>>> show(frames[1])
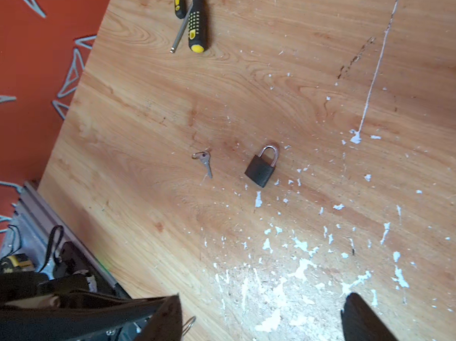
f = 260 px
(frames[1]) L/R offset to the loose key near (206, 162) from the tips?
8.2 centimetres to the left
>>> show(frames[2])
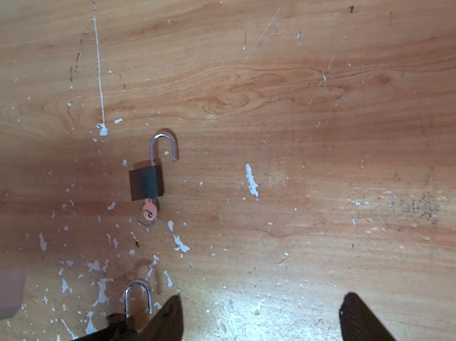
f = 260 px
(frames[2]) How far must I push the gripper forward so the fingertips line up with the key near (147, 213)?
14.6 centimetres
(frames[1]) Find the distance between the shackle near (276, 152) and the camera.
32.8 centimetres
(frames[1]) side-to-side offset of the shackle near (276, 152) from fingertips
1.9 centimetres to the right
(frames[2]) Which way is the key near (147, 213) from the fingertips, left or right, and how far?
11.4 centimetres to the left
